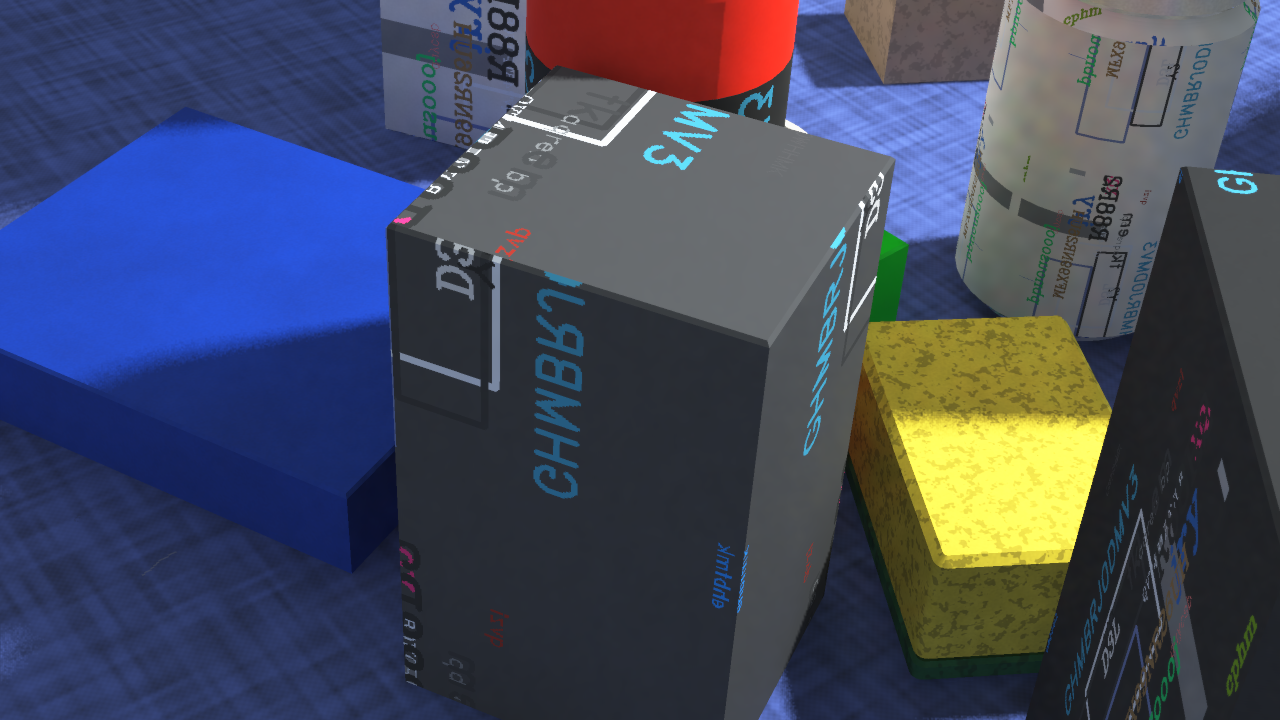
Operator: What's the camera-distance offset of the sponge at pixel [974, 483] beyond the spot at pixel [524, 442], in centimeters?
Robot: 6.4 cm
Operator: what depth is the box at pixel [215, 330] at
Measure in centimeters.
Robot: 45.2 cm
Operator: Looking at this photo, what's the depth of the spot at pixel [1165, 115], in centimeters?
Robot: 45.8 cm
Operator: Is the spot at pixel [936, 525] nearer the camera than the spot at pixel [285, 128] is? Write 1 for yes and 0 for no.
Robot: 1
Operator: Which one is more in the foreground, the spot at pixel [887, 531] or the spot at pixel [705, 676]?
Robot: The spot at pixel [705, 676]
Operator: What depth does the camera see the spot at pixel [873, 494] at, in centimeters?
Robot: 43.2 cm
